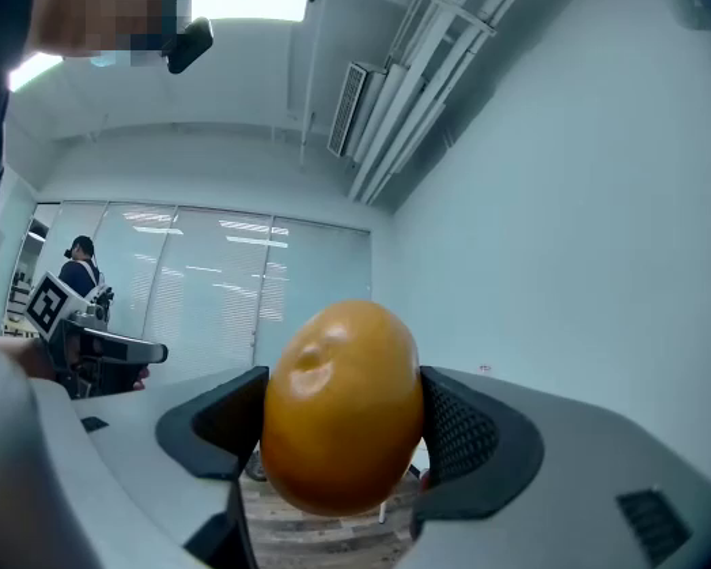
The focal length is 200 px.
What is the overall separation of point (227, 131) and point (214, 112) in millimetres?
499

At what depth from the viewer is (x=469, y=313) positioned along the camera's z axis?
1258mm

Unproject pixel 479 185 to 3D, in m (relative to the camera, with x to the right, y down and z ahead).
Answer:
(0.861, -0.664, 1.208)

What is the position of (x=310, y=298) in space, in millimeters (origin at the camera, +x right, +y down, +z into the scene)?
(-453, 148, 2048)

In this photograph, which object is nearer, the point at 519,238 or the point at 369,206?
the point at 519,238

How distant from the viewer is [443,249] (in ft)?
5.143

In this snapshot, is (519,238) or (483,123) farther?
(483,123)

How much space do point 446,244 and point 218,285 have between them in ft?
6.991

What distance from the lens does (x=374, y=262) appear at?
232.7 centimetres

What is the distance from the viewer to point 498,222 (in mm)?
1072

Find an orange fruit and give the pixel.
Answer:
(341, 407)

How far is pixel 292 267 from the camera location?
2069 millimetres

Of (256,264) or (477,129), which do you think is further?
(256,264)

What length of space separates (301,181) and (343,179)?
0.558 meters

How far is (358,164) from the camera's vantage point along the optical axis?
96.60 inches

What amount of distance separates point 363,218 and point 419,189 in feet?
2.470

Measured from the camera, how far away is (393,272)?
2359 mm

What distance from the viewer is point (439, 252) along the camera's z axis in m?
1.611
